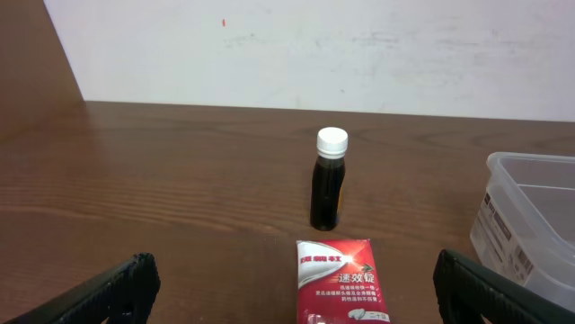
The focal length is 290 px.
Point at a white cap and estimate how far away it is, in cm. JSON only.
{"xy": [332, 135], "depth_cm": 28.2}
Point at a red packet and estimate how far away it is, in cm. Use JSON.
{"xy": [340, 296], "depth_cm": 22.4}
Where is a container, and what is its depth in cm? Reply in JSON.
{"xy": [524, 226], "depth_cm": 22.7}
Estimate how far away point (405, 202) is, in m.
0.371
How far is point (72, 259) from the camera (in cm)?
29.9
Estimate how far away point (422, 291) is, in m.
0.268
